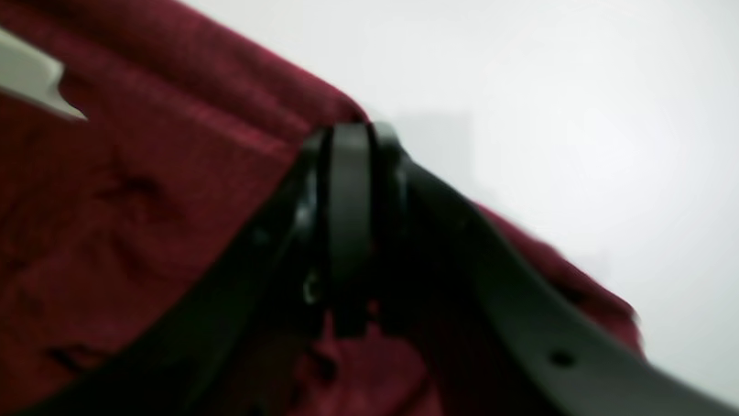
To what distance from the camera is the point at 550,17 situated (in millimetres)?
278

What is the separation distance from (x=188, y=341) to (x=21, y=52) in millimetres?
220

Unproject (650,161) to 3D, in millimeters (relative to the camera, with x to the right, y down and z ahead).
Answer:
(155, -26, 278)

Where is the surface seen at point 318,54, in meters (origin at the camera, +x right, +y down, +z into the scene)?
(-0.027, -0.079, 0.255)

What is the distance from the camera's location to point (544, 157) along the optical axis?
268mm

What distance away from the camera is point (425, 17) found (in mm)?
268

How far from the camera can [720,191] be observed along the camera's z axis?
0.283 m

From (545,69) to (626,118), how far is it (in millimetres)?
53

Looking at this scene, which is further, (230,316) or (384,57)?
(384,57)

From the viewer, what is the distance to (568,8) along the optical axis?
0.280 meters

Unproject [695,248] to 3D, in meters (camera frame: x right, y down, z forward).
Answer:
(0.178, 0.022, 0.277)

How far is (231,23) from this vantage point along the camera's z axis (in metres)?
0.247

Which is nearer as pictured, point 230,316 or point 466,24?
point 230,316

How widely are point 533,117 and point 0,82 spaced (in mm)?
257

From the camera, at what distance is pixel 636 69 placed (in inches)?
11.11

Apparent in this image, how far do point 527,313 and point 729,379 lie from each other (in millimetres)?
278

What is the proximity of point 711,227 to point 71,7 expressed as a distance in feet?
1.119

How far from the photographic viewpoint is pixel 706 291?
27.5 centimetres

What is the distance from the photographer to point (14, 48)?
0.216 meters

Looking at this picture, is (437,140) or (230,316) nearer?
(230,316)

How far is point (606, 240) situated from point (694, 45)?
131 mm
